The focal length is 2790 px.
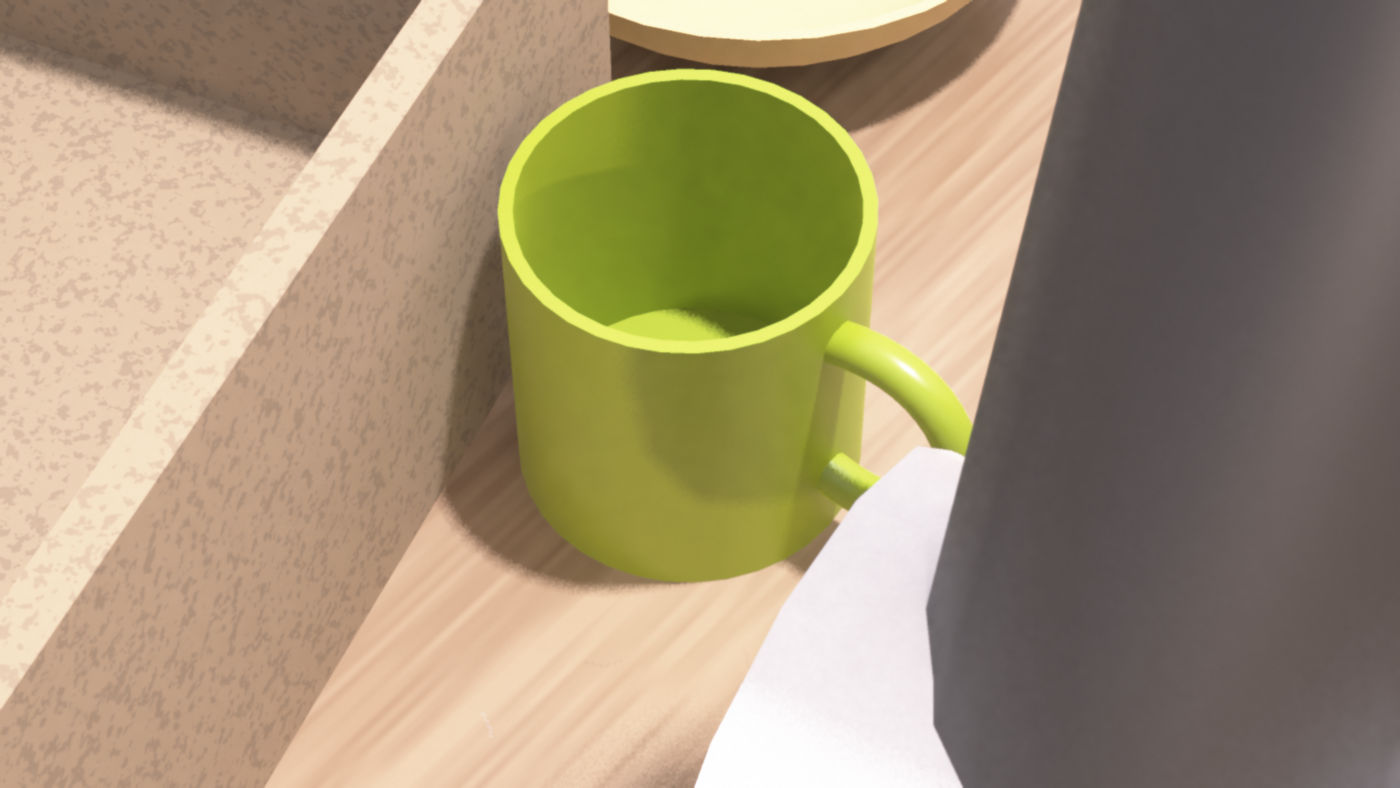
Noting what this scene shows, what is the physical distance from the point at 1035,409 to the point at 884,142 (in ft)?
1.18

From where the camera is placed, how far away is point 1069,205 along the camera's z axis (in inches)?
13.23

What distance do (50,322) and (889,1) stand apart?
23.0 cm

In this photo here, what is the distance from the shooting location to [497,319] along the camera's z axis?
0.64 meters

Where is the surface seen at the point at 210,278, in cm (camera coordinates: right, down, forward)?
(-11.8, -2.8, 67.4)

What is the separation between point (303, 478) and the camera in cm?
55.6

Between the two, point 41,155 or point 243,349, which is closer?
point 243,349

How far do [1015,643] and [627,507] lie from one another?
244 millimetres

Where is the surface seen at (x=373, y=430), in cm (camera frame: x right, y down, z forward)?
(-6.8, 0.8, 58.4)

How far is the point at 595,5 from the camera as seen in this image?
24.86 inches

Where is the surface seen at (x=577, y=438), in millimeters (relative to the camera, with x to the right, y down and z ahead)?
(-26, 9, 593)

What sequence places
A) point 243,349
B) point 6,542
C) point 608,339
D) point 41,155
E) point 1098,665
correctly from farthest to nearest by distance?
point 41,155, point 6,542, point 608,339, point 243,349, point 1098,665

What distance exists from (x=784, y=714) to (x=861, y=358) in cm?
18.5

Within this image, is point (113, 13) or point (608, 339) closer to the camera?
point (608, 339)

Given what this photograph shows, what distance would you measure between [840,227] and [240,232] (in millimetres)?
160

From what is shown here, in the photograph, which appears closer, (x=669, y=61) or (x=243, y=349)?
(x=243, y=349)

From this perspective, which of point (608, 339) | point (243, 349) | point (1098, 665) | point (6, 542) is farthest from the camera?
point (6, 542)

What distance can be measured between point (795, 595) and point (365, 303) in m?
0.18

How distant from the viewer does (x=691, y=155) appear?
0.62 m

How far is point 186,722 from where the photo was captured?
539mm

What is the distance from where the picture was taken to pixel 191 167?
2.283 feet

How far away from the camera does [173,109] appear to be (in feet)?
2.32

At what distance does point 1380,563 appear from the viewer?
0.34m
